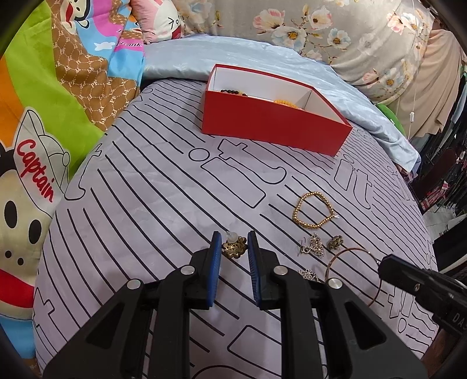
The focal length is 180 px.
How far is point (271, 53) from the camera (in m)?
0.75
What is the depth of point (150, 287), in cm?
7.0
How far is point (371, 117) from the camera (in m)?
0.50
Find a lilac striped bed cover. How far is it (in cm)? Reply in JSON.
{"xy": [140, 204], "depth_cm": 15.6}
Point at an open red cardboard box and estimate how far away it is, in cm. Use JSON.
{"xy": [274, 128], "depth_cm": 23.5}
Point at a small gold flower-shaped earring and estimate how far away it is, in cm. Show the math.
Position in the image: (234, 248)
Opposite edges: (230, 258), (238, 235)
Size in pixels = √((238 − 230)² + (258 − 235)²) = 24 px
True size ≈ 1.8 cm
Distance = focal length × true size ÷ size in pixels = 180 × 1.8 ÷ 24 = 13.5 cm
